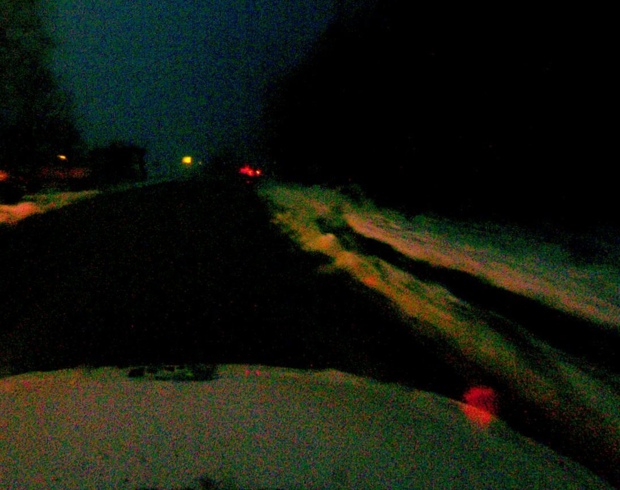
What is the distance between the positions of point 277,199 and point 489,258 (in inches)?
469

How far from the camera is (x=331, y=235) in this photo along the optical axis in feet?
32.1

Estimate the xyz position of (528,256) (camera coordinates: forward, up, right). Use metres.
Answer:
(7.91, -0.07, 2.57)

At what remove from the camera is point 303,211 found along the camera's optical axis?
14.7 m

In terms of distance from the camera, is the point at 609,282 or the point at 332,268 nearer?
the point at 609,282

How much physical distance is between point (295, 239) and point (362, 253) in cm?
270

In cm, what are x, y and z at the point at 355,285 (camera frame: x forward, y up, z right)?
(700, -44, 47)

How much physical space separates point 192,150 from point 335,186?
42215 mm

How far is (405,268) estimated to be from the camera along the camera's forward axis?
280 inches

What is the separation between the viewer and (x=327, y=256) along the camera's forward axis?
342 inches

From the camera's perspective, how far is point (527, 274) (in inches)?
269

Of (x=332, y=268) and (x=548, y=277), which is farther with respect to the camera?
(x=332, y=268)

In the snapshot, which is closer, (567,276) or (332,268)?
(567,276)

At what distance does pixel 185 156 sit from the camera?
202 feet

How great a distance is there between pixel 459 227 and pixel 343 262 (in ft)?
18.7

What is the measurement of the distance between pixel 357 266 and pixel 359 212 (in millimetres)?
6123

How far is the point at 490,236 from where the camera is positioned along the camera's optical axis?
11558mm

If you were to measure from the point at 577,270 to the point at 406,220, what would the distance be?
5.99 m

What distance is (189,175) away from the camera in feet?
203

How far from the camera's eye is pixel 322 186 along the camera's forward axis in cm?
2378

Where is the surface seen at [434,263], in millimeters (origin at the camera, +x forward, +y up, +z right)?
(8052, -178, 1516)
